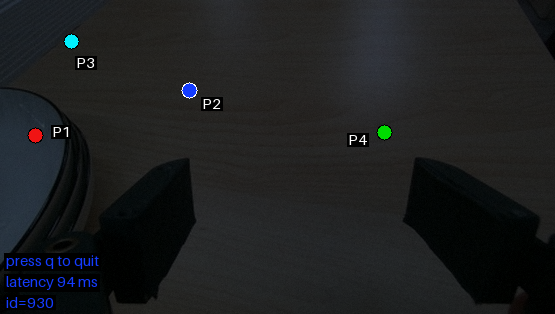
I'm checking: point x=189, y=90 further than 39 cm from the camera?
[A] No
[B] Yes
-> A
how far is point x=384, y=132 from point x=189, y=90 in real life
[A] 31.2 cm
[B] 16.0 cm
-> B
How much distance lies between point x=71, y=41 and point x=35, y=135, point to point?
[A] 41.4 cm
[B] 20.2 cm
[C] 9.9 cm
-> B
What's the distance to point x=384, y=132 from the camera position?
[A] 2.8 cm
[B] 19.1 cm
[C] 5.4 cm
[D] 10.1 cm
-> B
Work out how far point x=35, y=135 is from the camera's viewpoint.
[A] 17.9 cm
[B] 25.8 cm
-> A
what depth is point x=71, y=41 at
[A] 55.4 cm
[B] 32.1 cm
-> B
